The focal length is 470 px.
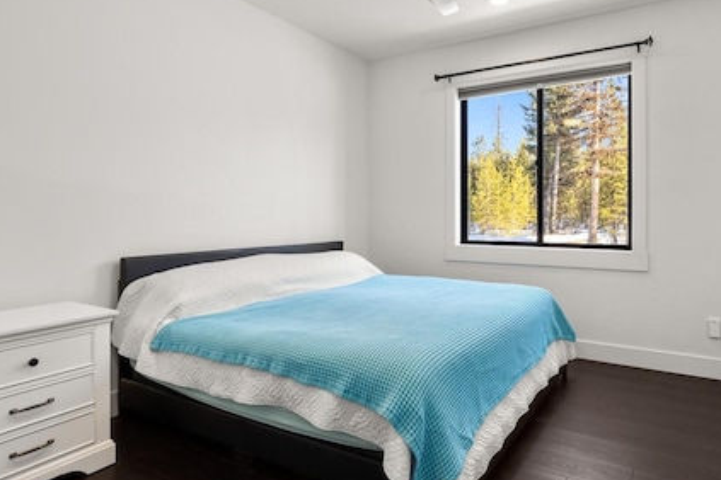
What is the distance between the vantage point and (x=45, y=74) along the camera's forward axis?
2.45 meters

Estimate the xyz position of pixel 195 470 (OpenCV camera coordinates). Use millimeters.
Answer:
(-700, 990, 2170)

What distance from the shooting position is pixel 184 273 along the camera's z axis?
271 cm

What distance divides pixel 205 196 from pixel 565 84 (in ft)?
9.28

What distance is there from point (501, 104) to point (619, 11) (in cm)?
113

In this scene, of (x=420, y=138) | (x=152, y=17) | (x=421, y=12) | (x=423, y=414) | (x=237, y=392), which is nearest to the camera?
(x=423, y=414)

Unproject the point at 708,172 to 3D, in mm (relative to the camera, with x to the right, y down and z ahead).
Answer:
(2359, -456, 2972)

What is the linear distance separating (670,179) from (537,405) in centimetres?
186

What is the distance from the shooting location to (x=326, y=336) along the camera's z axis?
2005 mm

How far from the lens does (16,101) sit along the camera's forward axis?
2.36m

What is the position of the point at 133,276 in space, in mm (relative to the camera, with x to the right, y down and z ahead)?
(-1244, 195, 2766)

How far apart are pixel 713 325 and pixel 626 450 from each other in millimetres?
1452

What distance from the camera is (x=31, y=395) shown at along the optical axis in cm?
202

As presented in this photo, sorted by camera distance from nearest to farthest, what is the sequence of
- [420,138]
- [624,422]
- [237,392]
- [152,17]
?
[237,392]
[624,422]
[152,17]
[420,138]

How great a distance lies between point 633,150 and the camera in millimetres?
3246

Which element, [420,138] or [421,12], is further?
[420,138]

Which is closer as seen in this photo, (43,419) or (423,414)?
(423,414)

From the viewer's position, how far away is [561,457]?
214 cm

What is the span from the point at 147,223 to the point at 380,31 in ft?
7.70

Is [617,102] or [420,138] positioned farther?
[420,138]

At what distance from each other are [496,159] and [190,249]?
2.60m

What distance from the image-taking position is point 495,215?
4.08 metres

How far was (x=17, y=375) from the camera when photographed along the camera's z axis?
6.49 feet
